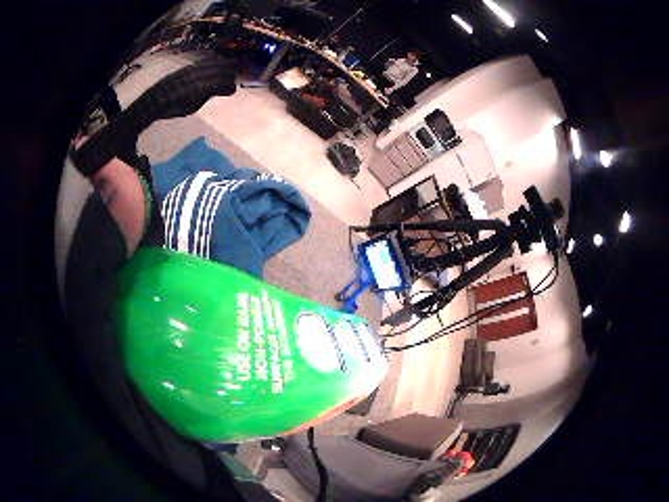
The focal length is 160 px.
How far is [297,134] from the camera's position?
1.284m

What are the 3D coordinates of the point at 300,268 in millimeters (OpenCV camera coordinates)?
(-73, 50, 285)

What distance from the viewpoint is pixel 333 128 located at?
1410 mm

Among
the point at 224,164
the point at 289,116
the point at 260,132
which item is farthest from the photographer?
the point at 289,116

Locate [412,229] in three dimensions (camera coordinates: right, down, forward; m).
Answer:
(0.189, -0.033, 0.383)

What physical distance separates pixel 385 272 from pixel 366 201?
1273mm

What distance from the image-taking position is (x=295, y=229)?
11.55 inches

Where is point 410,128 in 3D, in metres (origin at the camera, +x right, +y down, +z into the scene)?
(0.988, -1.567, 1.762)

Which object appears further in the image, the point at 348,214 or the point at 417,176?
the point at 417,176

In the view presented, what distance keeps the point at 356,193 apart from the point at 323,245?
1242 millimetres

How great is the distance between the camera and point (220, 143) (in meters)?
0.245

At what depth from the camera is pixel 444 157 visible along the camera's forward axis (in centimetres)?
157.7

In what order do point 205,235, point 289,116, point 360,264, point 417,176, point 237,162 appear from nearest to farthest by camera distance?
1. point 205,235
2. point 237,162
3. point 360,264
4. point 289,116
5. point 417,176

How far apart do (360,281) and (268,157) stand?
1089mm

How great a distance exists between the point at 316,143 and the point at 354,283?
5.015ft

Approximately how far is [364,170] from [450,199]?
3.583 feet

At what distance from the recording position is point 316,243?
0.329 m

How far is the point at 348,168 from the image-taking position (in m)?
1.414

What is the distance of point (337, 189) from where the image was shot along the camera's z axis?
1.323 m

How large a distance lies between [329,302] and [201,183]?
0.278 meters

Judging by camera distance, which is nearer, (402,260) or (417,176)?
(402,260)

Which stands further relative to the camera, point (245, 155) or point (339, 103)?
point (339, 103)

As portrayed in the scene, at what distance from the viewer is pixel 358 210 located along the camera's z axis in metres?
1.386
